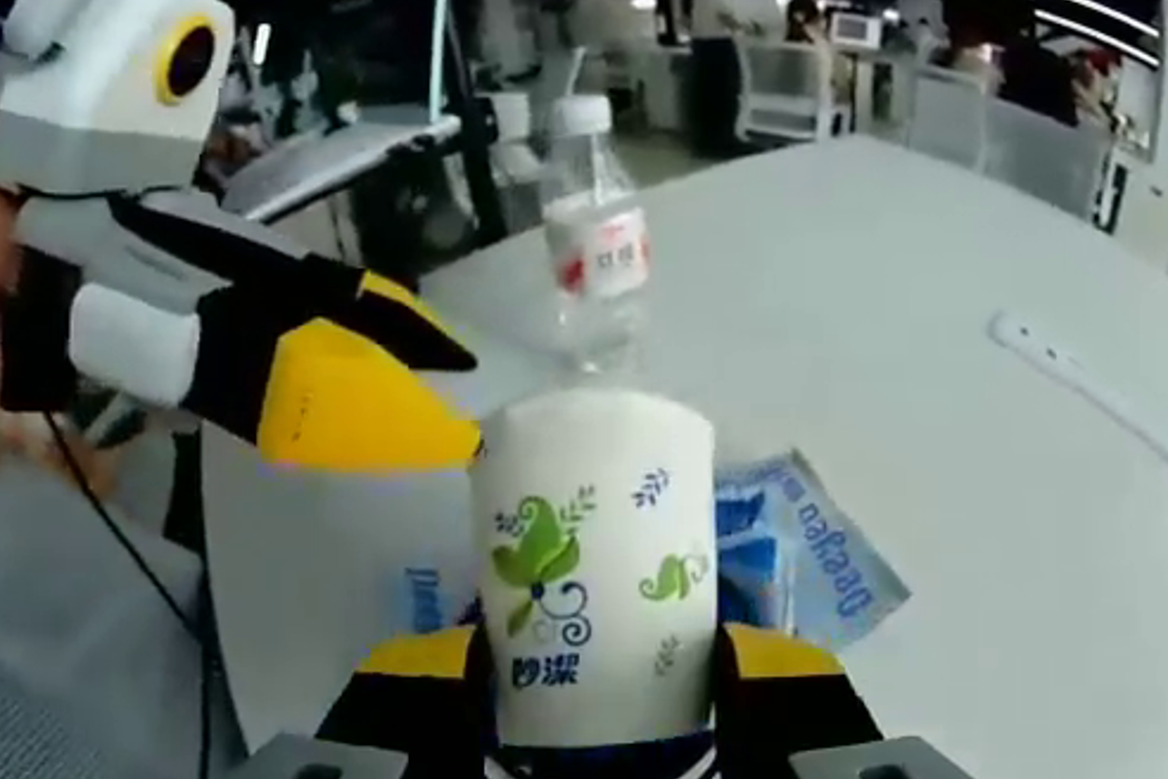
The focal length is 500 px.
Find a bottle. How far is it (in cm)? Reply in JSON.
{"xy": [594, 217], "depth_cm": 25.9}
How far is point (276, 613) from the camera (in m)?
0.223
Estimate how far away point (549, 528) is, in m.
0.107
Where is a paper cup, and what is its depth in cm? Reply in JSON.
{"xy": [589, 478], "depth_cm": 11.1}
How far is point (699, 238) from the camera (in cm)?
47.9
